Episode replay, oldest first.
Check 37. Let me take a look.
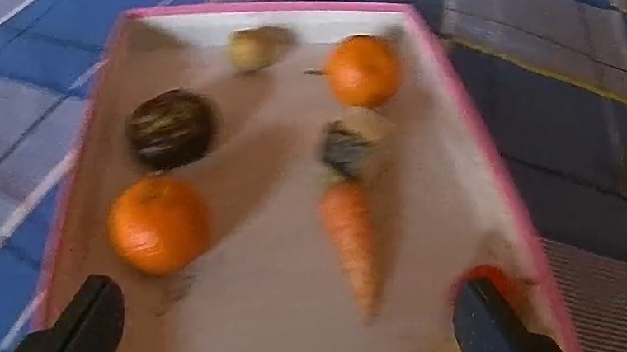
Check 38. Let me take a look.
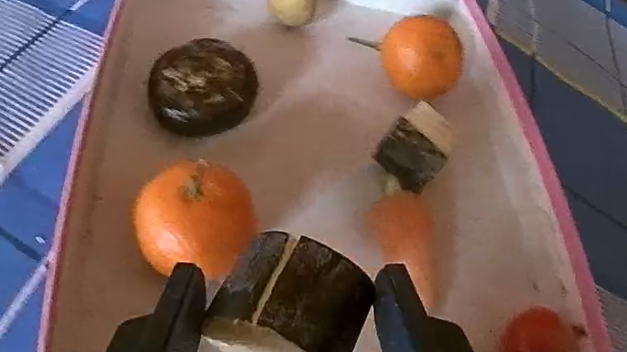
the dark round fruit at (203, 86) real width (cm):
4.4
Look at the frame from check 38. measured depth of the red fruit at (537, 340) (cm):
15.7
